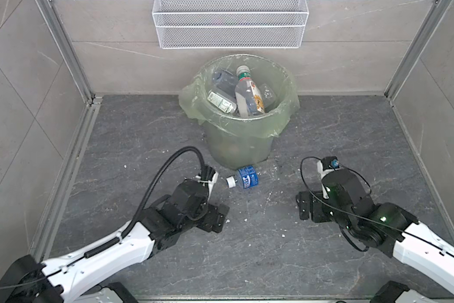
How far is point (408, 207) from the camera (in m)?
0.941
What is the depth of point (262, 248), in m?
0.864
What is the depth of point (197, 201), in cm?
65.7
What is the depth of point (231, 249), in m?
0.863
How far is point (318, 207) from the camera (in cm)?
72.2
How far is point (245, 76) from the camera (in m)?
0.927
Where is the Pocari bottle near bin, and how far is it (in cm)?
(248, 177), 93.8 cm
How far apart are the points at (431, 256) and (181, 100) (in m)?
0.666
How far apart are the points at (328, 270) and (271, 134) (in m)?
0.384
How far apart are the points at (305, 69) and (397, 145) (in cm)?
41.1
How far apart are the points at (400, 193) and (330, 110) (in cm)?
36.9
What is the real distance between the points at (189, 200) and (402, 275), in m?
0.611
